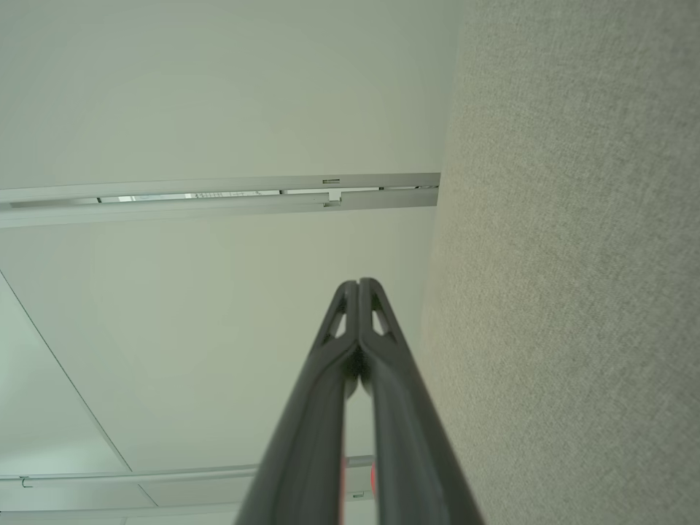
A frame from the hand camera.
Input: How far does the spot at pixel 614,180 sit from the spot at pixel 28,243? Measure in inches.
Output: roughly 38.9 inches
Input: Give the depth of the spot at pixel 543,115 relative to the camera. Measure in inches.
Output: About 7.9 inches.
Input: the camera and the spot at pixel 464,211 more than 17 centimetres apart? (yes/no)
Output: Yes.
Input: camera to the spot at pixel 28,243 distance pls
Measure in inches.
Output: 29.0 inches, roughly.
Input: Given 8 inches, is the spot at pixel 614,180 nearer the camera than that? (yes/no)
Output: Yes.
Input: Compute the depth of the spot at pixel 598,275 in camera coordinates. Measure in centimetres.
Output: Depth: 16.5 centimetres.
